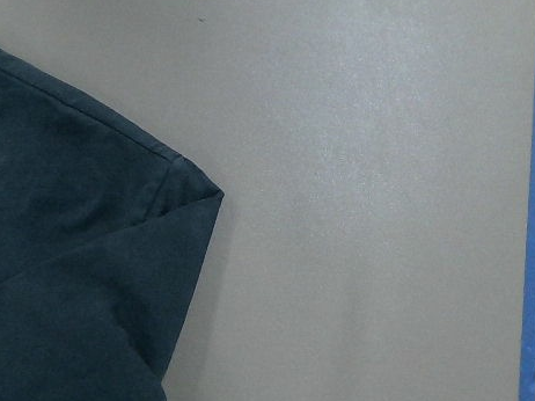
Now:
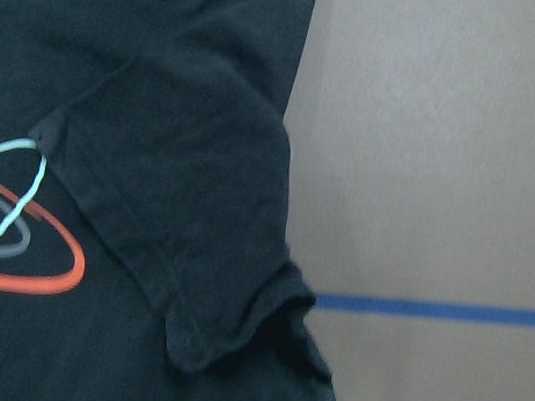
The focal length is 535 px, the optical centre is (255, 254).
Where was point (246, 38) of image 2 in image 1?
[130, 276]
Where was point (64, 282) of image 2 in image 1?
out of view
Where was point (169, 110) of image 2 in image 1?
[34, 356]
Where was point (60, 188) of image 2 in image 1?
out of view
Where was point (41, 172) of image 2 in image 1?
out of view
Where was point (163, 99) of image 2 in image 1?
[29, 341]
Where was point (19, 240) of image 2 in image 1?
out of view
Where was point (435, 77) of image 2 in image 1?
[336, 336]
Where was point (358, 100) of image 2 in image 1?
[251, 356]
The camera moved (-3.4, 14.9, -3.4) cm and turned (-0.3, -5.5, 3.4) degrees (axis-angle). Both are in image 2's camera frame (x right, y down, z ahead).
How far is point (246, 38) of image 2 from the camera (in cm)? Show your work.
Same point in image 1: (130, 276)
Lens distortion: small
Corrected for the turn = (130, 276) rotated by (0.3, 5.5, -3.4) degrees = (185, 279)
Disparity in y = 279 - 38 = 241 px
Pixels from centre = 279 - 254 = 25 px
Depth = (focal length * move down - pixels from centre * move ahead) / disparity = (535 * 14.9 - 25 * (-3.4)) / 241 = (7971.5 - (-85)) / 241 = 8056.5 / 241 = 33.4 cm
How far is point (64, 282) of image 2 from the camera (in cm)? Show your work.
Same point in image 1: out of view, so can't triangulate
Depth by eye: about 32.0 cm
